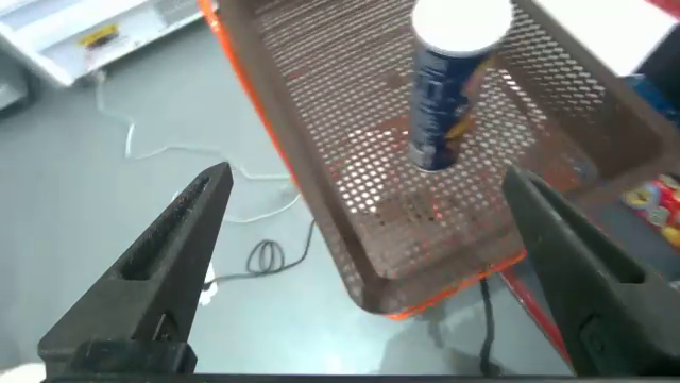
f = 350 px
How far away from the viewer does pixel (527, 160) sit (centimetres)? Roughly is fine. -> ~45 centimeters
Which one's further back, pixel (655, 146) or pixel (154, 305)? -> pixel (655, 146)
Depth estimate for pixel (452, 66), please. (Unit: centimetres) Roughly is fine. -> ~28 centimeters
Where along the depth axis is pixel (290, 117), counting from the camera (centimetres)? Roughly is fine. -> ~52 centimeters
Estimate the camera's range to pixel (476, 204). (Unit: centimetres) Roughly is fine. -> ~43 centimeters
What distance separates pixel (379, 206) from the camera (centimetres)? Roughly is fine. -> ~45 centimeters
